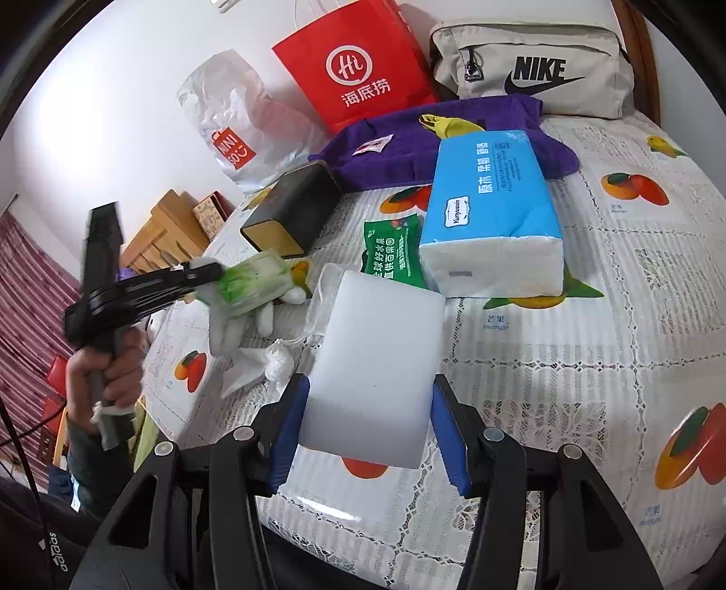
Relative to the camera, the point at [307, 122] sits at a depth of 47.7 cm.
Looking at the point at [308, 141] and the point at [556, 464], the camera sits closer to the point at [556, 464].
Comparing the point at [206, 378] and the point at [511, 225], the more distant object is the point at [206, 378].
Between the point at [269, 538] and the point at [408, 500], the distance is 11.1 cm.
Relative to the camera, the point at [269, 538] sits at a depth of 14.1 cm.
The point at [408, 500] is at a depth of 12.9 cm.
